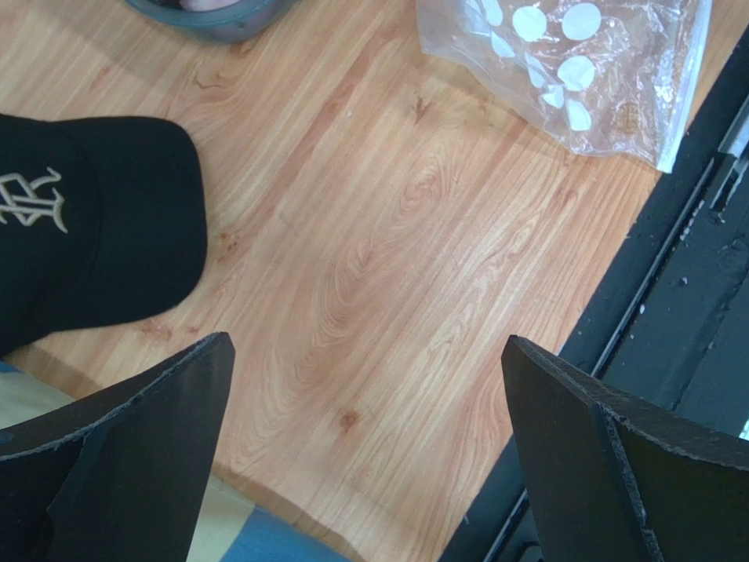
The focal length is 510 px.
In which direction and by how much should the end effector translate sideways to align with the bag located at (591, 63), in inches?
7.4 inches right.

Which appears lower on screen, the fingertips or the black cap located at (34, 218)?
In the picture, the fingertips appear lower than the black cap located at (34, 218).

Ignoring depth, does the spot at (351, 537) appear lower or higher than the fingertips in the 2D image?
The spot at (351, 537) is lower in the 2D image.

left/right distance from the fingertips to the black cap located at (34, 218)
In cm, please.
22.3 centimetres left to line up with the black cap located at (34, 218).

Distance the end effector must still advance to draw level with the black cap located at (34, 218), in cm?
Around 16.6 centimetres forward.

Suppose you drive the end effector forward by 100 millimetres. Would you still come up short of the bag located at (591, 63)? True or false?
true

